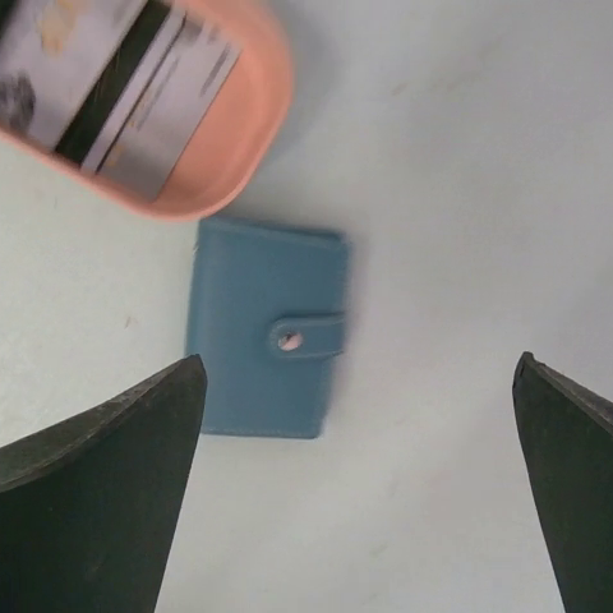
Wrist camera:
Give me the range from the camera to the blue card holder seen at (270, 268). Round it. 27 centimeters
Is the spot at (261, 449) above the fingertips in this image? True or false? False
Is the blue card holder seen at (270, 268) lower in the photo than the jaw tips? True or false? False
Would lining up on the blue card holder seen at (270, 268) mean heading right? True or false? False
